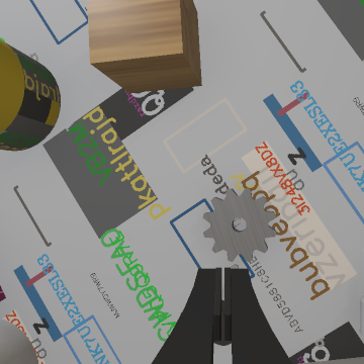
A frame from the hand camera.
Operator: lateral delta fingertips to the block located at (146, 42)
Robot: Around 4.0 cm to the left.
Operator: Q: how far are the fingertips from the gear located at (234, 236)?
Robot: 7.2 cm in a straight line.
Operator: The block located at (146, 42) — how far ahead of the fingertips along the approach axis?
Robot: 7.6 cm or so.
